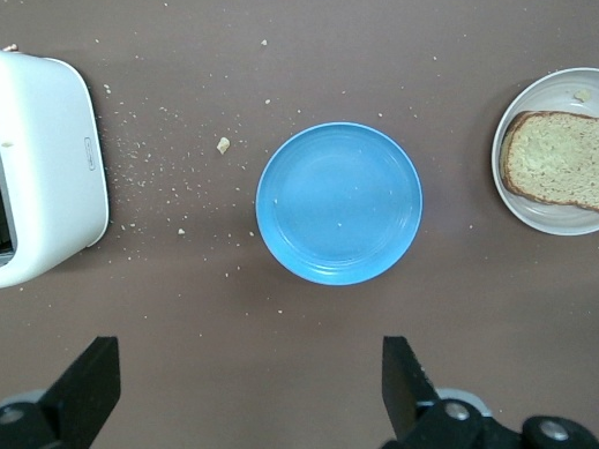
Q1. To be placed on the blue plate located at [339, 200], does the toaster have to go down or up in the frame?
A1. Down

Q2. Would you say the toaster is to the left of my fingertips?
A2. Yes

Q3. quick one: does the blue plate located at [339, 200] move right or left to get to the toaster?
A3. Left

